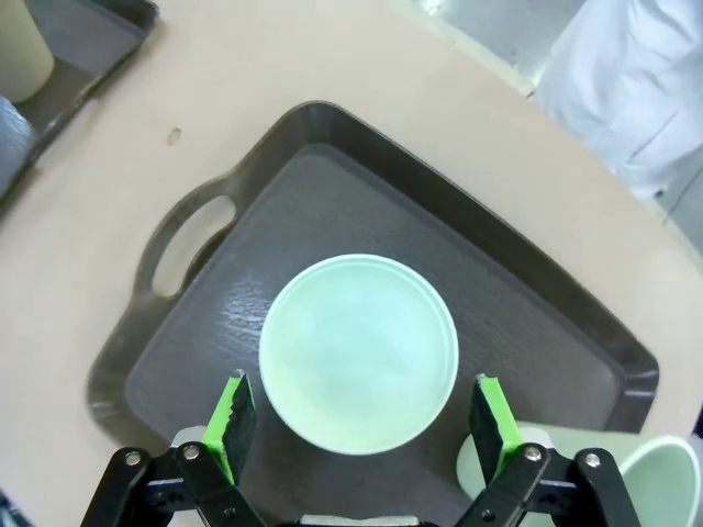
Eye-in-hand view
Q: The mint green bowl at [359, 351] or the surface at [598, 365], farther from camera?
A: The surface at [598, 365].
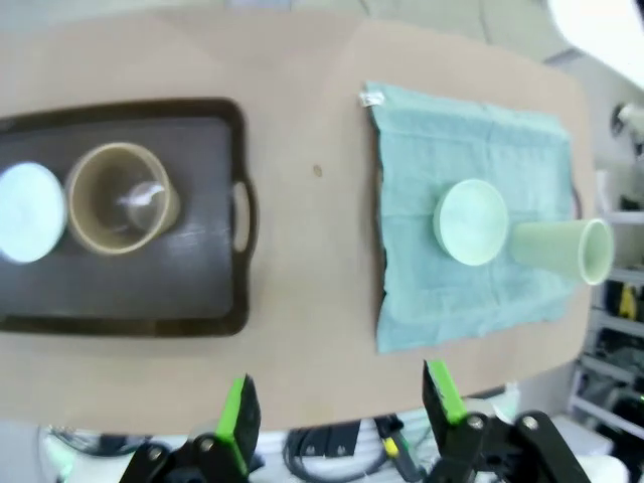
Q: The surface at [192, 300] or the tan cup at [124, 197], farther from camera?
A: The surface at [192, 300].
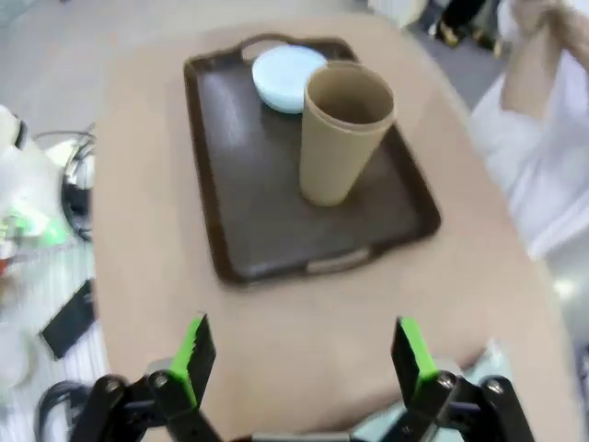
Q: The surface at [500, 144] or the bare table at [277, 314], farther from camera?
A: The surface at [500, 144].
